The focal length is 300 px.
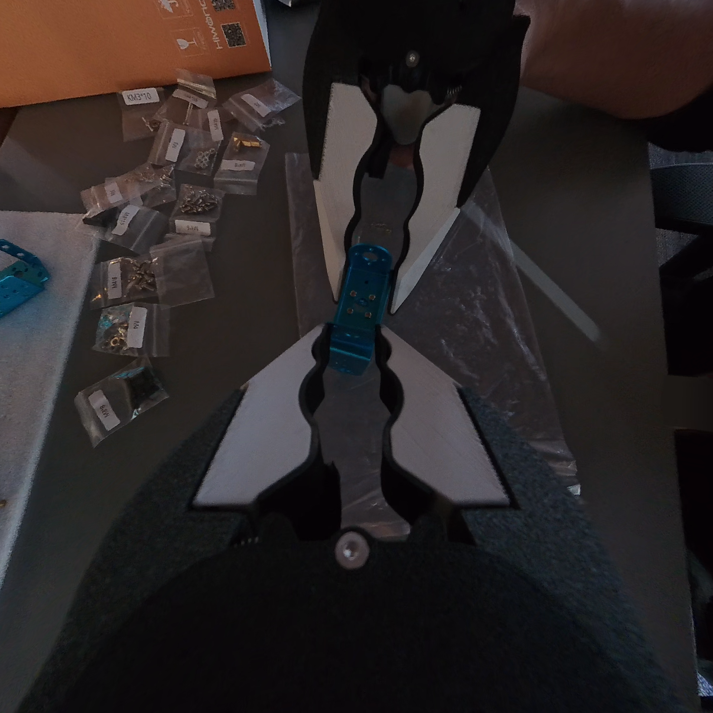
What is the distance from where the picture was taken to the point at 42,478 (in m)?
0.207

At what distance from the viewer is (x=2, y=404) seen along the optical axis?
0.216m

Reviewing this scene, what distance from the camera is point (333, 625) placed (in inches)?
1.70

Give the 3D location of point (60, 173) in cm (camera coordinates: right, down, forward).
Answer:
(-26.4, -16.3, 26.7)

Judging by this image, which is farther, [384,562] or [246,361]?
[246,361]

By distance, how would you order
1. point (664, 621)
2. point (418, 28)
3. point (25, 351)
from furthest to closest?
1. point (25, 351)
2. point (664, 621)
3. point (418, 28)

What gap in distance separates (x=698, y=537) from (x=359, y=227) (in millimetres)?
444

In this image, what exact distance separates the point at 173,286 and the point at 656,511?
37.4 cm

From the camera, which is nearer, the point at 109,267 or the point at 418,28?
the point at 418,28

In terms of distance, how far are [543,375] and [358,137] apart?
0.634 ft

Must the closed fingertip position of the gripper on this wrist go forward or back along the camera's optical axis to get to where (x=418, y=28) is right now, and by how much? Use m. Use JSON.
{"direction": "back", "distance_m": 0.028}

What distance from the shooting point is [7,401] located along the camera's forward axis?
0.217 m

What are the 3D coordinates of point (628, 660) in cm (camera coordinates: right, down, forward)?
(3.9, 4.4, 4.3)

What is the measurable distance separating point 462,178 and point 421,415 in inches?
4.83

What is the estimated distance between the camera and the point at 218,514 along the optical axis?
0.061 m

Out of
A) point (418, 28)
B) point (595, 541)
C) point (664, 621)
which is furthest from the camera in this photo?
point (664, 621)

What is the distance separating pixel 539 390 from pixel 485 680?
8.28 inches

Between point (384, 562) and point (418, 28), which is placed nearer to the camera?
point (384, 562)

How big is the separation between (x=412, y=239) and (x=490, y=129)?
0.185ft

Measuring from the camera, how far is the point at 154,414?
216mm

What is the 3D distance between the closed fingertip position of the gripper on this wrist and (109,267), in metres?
0.225

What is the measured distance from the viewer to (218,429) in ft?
0.260

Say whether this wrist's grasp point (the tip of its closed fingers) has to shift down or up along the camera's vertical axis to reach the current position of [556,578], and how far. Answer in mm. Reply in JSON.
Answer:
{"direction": "down", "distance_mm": 53}

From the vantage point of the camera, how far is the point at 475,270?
0.237 m

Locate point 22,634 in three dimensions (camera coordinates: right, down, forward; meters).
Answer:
(-0.207, 0.173, 0.186)

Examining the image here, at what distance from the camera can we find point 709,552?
293 mm

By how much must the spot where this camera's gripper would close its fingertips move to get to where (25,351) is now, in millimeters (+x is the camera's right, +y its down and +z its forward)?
(-249, 11, 72)
